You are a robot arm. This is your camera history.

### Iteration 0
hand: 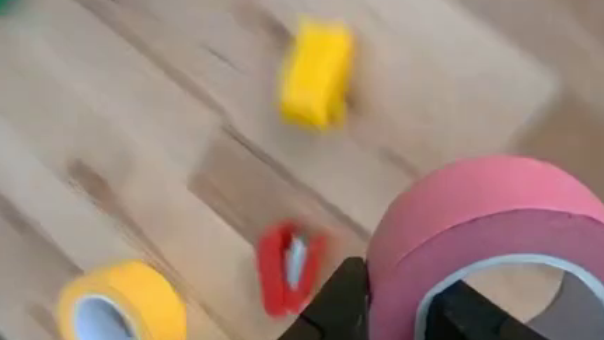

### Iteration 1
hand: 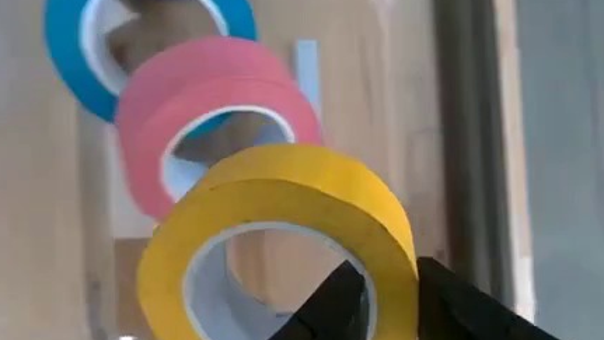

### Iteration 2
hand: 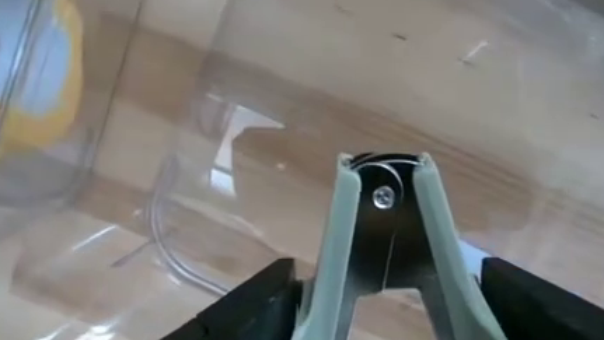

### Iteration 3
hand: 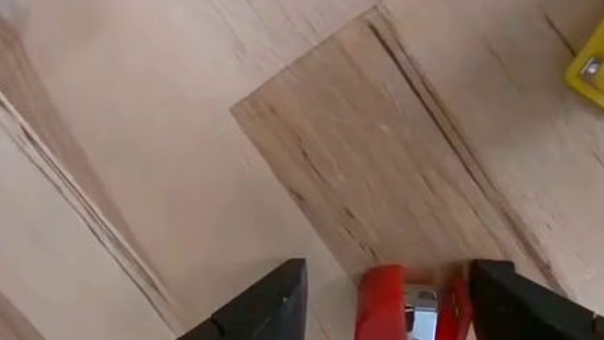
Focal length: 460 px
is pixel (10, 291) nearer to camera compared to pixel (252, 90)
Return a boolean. False
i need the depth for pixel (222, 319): Approximately 0.075 meters.
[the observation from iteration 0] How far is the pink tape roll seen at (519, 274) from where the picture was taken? Approximately 0.169 meters.
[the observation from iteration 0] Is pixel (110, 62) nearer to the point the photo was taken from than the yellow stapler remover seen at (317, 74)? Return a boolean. False
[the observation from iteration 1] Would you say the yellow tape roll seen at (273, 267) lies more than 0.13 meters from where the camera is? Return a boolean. True
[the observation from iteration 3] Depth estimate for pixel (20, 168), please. Approximately 0.118 meters.
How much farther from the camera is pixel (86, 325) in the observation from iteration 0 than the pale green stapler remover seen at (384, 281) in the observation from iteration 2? 0.146 meters.
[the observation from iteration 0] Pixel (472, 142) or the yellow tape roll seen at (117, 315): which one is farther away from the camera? The yellow tape roll seen at (117, 315).
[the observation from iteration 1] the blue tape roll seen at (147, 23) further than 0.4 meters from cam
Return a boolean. False
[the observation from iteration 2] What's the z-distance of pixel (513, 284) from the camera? Approximately 0.085 meters.
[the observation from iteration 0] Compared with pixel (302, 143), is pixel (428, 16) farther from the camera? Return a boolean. False
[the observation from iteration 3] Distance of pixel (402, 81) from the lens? Approximately 0.095 meters.
